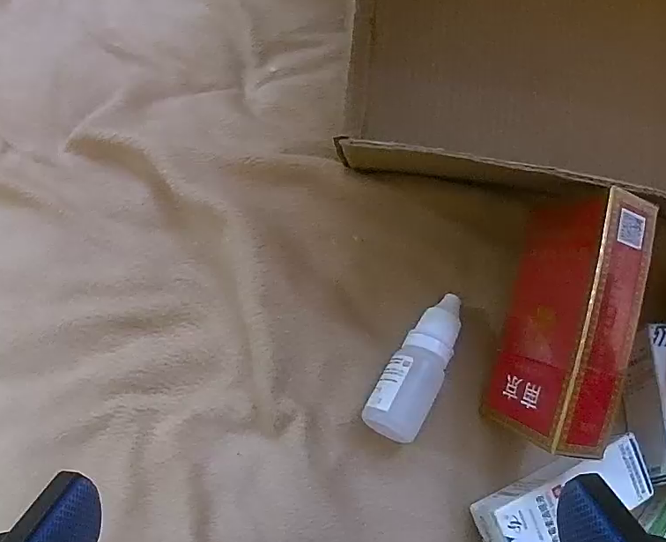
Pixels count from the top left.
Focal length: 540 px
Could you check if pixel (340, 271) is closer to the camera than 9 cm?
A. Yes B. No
B
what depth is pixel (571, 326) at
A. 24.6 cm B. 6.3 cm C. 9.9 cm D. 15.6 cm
D
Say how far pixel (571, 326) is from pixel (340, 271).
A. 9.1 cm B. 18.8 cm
A
